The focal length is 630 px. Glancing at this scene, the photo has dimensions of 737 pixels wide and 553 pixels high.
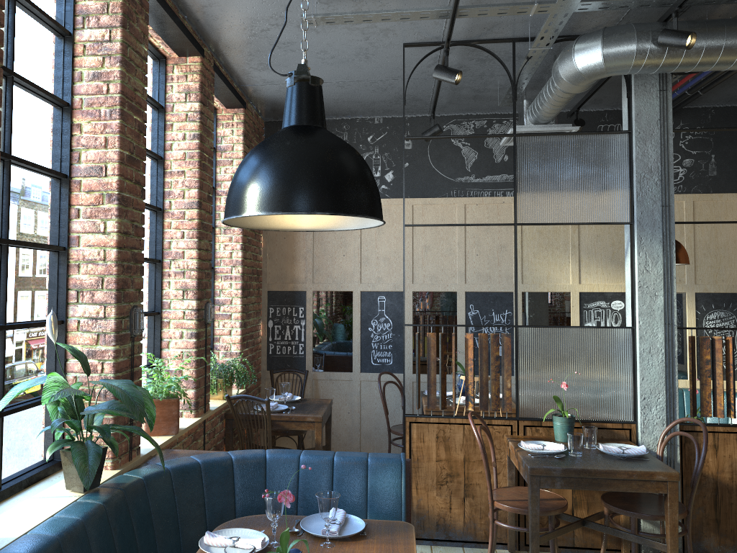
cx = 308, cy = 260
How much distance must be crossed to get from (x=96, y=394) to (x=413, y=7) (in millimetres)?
2774

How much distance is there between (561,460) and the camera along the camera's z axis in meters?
3.47

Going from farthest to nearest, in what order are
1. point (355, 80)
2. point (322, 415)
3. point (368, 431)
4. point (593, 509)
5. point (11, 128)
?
point (368, 431), point (355, 80), point (322, 415), point (593, 509), point (11, 128)

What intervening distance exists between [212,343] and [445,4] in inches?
125

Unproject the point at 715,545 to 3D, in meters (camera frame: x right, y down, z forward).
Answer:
(2.50, 1.75, 3.89)

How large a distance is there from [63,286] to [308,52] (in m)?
2.46

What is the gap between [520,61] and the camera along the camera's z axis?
4.62m

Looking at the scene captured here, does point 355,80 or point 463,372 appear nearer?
point 355,80

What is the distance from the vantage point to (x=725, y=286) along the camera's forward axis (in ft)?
18.3

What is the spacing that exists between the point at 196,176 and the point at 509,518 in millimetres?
2977

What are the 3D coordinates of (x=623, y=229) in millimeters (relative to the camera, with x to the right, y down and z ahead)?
(2844, -278, 5721)

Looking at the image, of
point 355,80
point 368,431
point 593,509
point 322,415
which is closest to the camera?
point 593,509

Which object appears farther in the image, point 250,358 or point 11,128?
point 250,358

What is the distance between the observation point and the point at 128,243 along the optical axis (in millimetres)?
3066

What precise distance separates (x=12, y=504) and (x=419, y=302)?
4152 millimetres

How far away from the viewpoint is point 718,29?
11.3ft

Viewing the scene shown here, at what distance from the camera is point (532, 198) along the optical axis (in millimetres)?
4162

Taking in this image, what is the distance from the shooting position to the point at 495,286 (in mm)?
5840

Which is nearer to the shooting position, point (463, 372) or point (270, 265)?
point (463, 372)

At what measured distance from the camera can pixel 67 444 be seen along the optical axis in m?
2.60

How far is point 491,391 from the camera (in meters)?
4.12

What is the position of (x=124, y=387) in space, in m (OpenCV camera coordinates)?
(-0.73, 0.51, 2.53)

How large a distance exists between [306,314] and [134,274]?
10.1 ft
